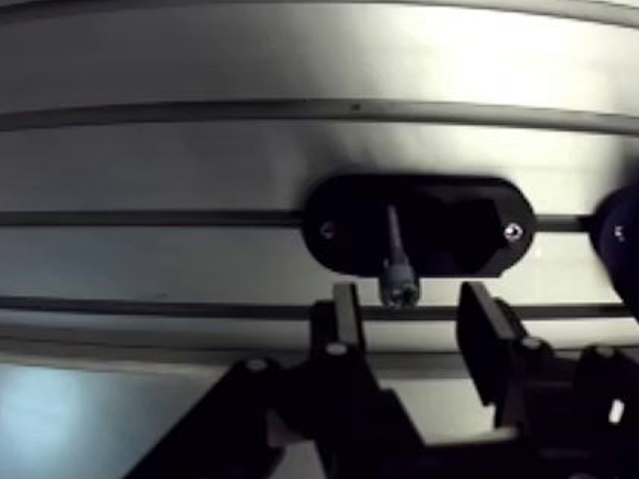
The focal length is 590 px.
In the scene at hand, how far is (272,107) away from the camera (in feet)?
0.798

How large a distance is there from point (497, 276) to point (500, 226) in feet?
0.083

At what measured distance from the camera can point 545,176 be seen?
0.249m

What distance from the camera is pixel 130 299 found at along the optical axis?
11.07 inches

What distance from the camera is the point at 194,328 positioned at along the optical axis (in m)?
0.288

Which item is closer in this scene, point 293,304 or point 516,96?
point 516,96

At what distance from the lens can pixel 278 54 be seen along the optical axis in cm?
22.7

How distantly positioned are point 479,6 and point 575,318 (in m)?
0.166

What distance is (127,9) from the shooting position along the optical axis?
219 mm

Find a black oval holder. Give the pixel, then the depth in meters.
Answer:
(472, 228), 0.244 meters

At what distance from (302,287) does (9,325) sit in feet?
0.545

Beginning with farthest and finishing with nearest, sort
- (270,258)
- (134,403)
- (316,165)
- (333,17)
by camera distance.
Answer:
(134,403) > (270,258) > (316,165) > (333,17)

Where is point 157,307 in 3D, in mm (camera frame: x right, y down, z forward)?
(-81, 34, 287)

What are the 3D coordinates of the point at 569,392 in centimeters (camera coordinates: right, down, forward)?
(5.2, 3.1, 11.0)

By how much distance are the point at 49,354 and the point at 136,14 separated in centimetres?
18.3

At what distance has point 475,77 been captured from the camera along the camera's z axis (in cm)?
23.0

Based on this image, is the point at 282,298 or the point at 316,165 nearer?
the point at 316,165

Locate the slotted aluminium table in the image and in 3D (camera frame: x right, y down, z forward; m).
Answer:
(121, 154), at (-0.087, -0.038, 0.247)

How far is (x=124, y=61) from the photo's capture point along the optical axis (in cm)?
22.8
